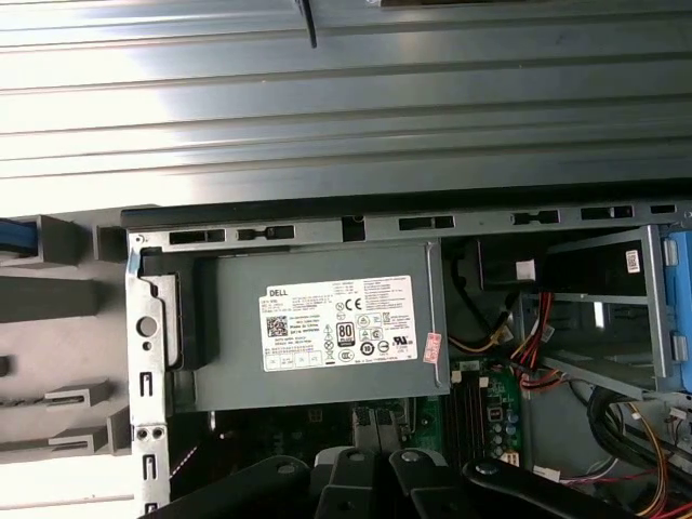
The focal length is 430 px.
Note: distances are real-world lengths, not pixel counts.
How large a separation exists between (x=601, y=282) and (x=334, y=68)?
0.914ft

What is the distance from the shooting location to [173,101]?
37.8 centimetres

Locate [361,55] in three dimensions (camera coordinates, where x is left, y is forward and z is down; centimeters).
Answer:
(-1.4, 38.3, -18.9)

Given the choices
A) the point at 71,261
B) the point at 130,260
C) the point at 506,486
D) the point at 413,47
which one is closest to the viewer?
the point at 506,486

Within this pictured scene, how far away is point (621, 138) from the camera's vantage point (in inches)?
15.14

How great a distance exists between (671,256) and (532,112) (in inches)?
8.50

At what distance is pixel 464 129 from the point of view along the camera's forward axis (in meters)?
0.382

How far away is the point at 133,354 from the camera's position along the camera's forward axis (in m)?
0.198

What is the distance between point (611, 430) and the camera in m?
0.321

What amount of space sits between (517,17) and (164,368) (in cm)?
41.2

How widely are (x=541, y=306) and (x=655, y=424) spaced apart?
0.171 m

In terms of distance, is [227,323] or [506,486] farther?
[227,323]

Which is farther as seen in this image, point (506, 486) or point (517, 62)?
point (517, 62)

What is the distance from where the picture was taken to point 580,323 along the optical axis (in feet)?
1.185

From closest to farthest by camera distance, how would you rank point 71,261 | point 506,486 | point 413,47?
point 506,486, point 71,261, point 413,47

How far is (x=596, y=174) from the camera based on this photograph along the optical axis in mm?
382

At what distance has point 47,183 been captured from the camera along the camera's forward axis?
372 mm

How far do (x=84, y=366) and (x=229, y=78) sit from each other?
0.279 m

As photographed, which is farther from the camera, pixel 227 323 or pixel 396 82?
pixel 396 82

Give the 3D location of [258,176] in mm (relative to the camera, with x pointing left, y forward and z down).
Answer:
(77, 376, -78)

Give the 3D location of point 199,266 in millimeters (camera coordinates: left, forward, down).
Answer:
(72, 211, 1)

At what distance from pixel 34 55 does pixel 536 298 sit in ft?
1.595

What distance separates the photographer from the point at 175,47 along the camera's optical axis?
380 mm
